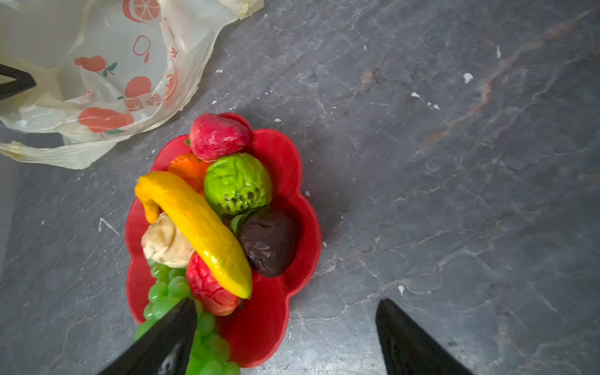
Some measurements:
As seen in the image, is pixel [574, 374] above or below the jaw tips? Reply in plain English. In the image, pixel [574, 374] is below the jaw tips.
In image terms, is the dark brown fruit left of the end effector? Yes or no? yes
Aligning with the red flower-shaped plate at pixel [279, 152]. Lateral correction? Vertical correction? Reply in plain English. 0.2 inches to the left and 0.7 inches up.
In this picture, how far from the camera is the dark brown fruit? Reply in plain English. I'd estimate 7.3 inches.
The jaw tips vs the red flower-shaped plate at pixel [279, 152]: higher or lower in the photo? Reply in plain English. The jaw tips are lower in the photo.
